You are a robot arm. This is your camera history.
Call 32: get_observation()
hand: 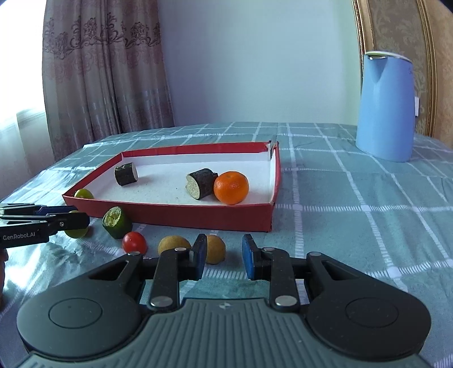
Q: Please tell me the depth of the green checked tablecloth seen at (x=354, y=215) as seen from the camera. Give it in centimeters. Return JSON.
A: {"value_cm": 21.3}
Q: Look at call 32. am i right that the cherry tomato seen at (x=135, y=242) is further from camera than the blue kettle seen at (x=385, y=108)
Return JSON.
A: {"value": false}
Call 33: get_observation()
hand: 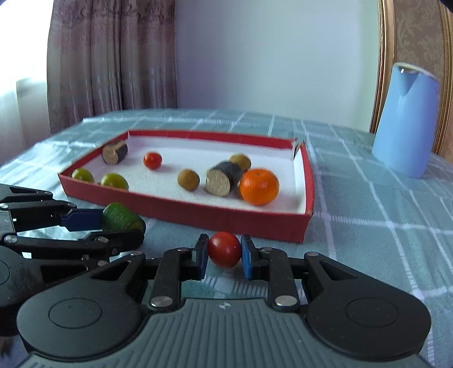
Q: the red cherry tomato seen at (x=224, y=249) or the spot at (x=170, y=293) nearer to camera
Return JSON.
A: {"value": "spot at (x=170, y=293)"}
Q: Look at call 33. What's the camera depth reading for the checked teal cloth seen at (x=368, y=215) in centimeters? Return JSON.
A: {"value_cm": 21.5}
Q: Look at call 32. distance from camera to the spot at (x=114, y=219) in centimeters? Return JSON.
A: {"value_cm": 21.6}
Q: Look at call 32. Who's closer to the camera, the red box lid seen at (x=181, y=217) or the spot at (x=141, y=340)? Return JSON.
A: {"value": "spot at (x=141, y=340)"}
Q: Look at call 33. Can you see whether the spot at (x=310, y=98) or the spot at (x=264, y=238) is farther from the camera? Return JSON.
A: {"value": "spot at (x=310, y=98)"}
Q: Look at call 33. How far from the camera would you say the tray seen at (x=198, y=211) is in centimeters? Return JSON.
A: {"value_cm": 18.5}
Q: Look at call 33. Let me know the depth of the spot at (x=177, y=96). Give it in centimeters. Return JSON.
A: {"value_cm": 136.0}
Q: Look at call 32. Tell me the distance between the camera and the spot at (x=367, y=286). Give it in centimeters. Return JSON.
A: {"value_cm": 5.5}
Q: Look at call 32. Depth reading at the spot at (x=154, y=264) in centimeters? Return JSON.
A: {"value_cm": 8.7}
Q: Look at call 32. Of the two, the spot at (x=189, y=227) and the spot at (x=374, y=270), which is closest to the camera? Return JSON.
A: {"value": "spot at (x=374, y=270)"}
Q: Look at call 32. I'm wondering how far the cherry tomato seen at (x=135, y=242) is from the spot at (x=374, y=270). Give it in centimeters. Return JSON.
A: {"value_cm": 22.7}
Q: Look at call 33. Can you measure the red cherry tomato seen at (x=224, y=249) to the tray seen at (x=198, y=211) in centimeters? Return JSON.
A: {"value_cm": 6.4}
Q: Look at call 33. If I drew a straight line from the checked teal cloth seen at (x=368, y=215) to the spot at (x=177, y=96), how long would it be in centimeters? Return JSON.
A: {"value_cm": 142.7}
